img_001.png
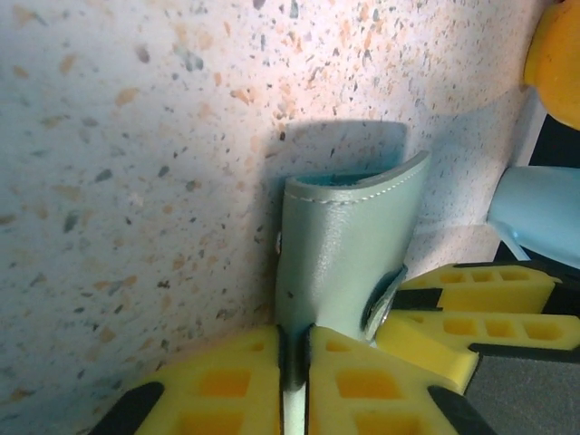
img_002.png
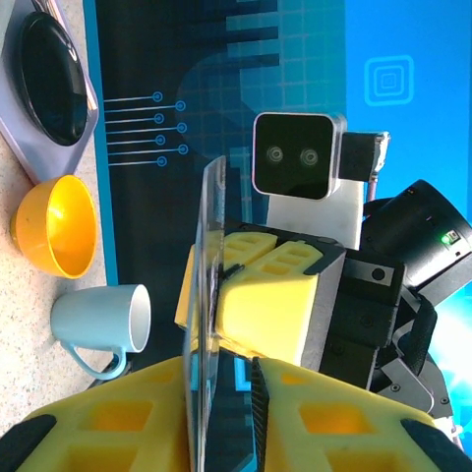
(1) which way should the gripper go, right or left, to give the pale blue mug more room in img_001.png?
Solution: Left
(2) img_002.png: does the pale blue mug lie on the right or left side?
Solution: Left
